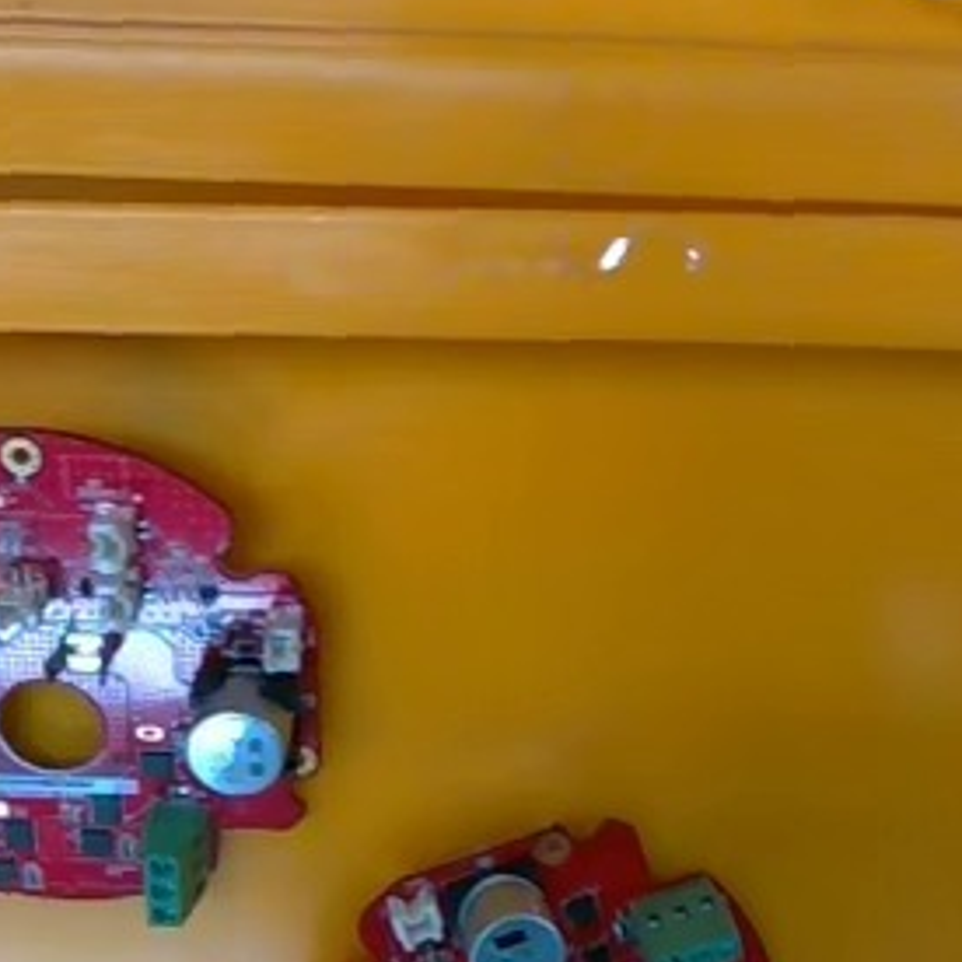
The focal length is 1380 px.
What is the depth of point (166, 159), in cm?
15.5
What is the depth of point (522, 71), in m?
0.15
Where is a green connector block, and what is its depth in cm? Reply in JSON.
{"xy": [680, 932], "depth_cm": 23.8}
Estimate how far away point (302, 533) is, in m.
0.23
